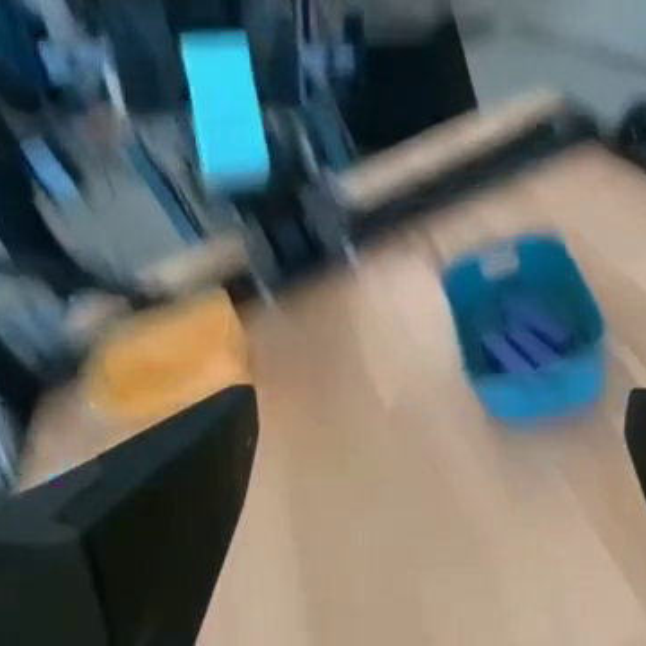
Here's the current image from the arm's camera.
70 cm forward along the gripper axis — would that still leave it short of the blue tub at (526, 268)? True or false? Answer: false
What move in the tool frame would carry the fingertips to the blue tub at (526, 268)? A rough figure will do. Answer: right by 10 cm, then down by 8 cm, then forward by 39 cm
